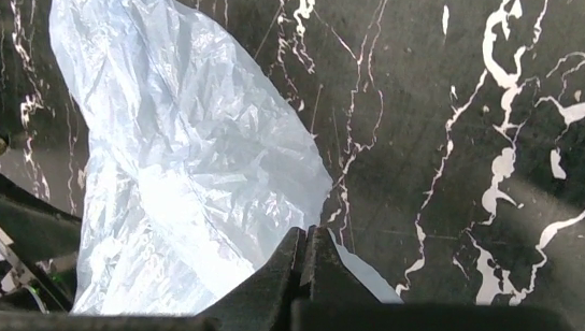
Is pixel (448, 3) located more distant from the camera compared to pixel (255, 305)?
yes

Compared with pixel (48, 135), is pixel (522, 236) farther from the camera?
no

What is the distance between the camera and pixel (95, 109)? Use centimeters.
22.0

Camera distance of pixel (104, 29)? Use centimeters.
21.5

Tell me the distance from the viewpoint to pixel (181, 201). Use centimeters.
19.0

